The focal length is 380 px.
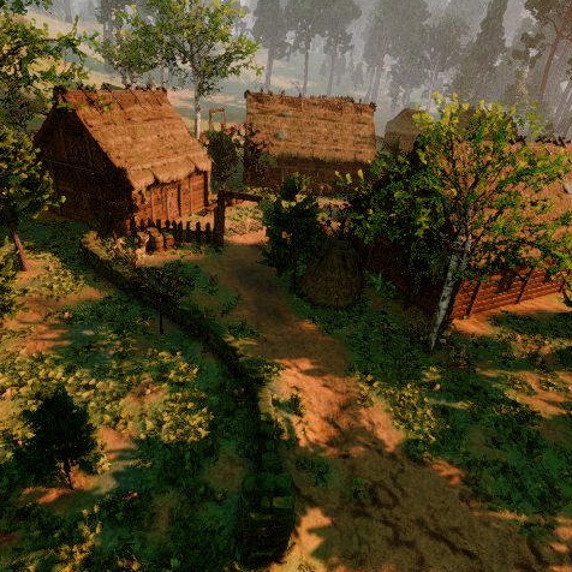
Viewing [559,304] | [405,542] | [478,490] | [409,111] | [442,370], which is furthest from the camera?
[409,111]

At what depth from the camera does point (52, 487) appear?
35.2 ft

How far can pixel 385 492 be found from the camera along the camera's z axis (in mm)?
11372

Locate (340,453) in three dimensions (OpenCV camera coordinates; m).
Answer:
(1.81, 5.48, 12.72)

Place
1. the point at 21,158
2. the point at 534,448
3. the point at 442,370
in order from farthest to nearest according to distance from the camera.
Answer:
the point at 21,158
the point at 442,370
the point at 534,448

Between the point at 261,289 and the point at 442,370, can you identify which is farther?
the point at 261,289

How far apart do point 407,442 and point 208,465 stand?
643 centimetres

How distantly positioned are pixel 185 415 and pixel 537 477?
37.4 feet

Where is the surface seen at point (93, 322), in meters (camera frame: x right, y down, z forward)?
(-8.15, 1.53, 16.56)

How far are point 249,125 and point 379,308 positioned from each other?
77.9ft

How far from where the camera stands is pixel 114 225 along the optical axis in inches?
914

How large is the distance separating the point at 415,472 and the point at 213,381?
7556mm

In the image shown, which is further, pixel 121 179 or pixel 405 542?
pixel 121 179

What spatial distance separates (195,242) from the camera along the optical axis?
24359 mm

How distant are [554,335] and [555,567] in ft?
38.2

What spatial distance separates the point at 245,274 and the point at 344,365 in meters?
8.44

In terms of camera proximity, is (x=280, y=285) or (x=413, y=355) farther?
(x=280, y=285)

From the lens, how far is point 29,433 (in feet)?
39.8

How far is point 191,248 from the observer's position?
2343 centimetres

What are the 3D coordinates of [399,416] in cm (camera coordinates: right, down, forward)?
(410, 466, 1383)

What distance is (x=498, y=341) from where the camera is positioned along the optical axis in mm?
17896

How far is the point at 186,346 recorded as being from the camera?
16.1 m

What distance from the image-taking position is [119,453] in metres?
11.8
